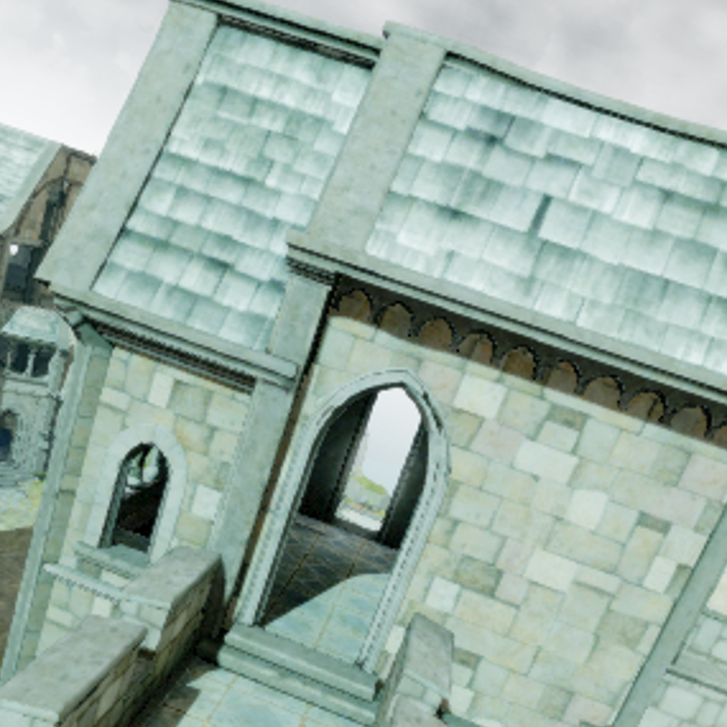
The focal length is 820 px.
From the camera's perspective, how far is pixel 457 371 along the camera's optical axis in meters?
11.1

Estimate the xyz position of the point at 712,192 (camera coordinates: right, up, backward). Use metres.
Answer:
(4.22, 1.97, -11.11)

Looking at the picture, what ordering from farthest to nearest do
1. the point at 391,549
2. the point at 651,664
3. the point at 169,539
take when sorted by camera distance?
the point at 391,549 → the point at 169,539 → the point at 651,664

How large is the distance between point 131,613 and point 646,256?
7568 mm

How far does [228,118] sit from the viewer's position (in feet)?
41.3

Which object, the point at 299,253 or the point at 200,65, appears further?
the point at 200,65

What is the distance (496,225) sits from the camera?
10.8 m

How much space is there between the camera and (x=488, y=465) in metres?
11.2

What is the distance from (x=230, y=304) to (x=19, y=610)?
236 inches

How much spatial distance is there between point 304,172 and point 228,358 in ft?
9.94

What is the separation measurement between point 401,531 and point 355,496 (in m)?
53.3

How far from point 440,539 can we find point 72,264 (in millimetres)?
6305

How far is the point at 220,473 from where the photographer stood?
1161 centimetres

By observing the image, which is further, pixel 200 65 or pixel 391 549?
pixel 391 549

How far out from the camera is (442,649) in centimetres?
1055

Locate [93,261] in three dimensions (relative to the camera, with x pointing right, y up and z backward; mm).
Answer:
(-3735, 1341, -11373)

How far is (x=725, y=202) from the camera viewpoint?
36.3 feet

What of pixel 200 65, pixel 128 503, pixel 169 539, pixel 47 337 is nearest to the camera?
pixel 169 539

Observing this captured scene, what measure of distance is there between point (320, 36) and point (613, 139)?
4.41 m

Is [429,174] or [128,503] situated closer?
[429,174]

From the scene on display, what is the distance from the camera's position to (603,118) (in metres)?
11.5

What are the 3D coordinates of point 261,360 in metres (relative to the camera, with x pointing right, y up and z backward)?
(-1.38, -0.01, -10.88)

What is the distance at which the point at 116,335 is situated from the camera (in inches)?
450
